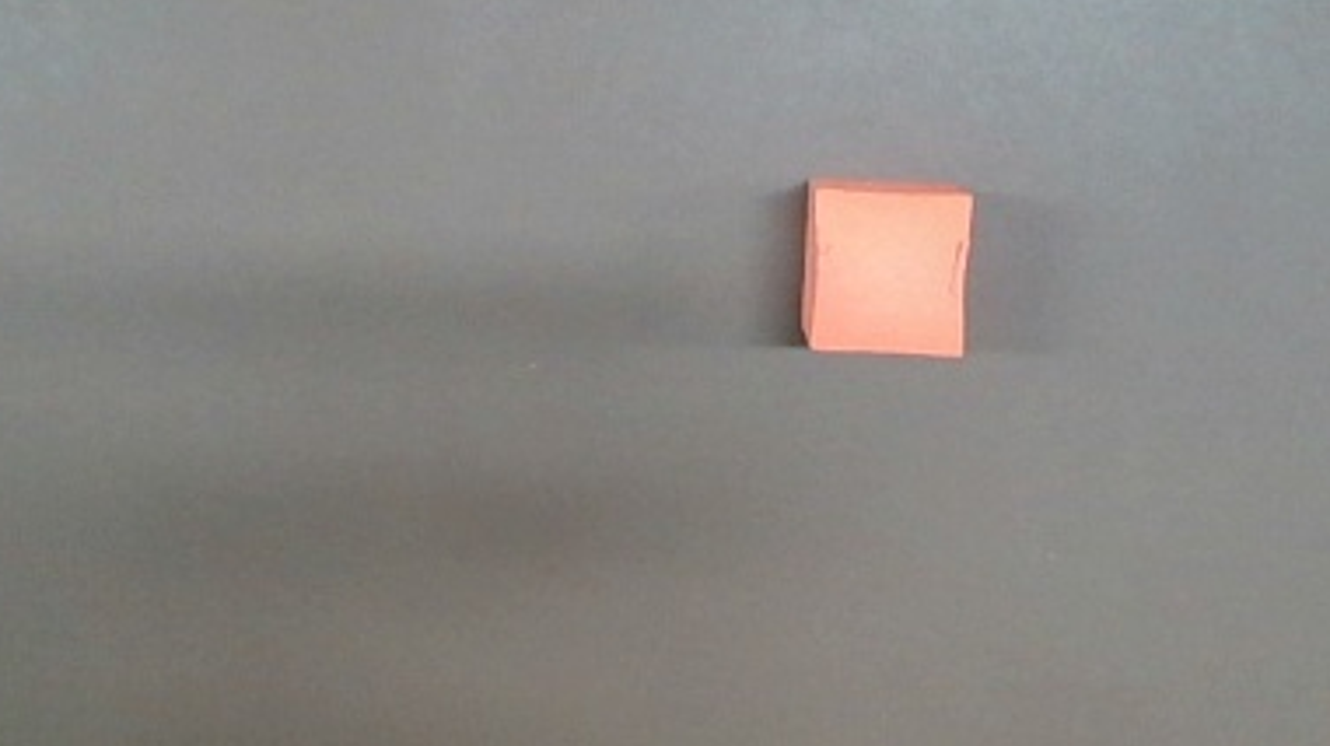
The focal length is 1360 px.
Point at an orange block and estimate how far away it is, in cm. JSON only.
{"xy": [890, 267], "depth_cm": 52.7}
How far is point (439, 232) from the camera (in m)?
0.58
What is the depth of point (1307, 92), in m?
0.55
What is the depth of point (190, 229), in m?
0.59
